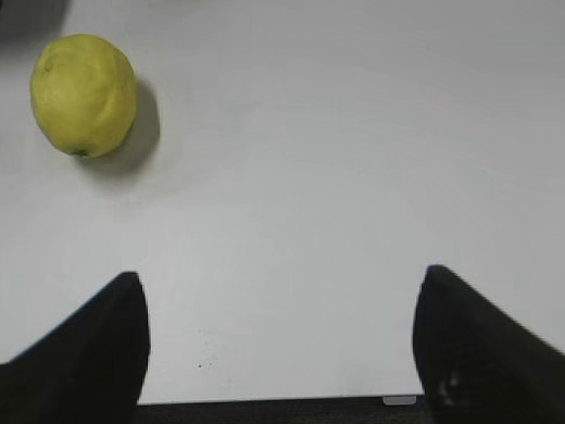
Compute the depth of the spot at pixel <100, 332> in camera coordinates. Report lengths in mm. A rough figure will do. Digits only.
91

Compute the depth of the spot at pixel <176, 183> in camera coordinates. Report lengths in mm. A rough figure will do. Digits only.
367

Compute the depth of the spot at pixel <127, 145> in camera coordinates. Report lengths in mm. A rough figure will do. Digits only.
382

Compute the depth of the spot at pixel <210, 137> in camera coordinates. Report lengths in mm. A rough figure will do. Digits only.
378

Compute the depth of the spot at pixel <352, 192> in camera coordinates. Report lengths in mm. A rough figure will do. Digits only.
347

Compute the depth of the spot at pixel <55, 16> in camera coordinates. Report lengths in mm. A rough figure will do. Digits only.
437

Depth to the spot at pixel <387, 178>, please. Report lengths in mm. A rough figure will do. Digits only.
348

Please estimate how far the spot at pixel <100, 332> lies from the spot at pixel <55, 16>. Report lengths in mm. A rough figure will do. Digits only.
419

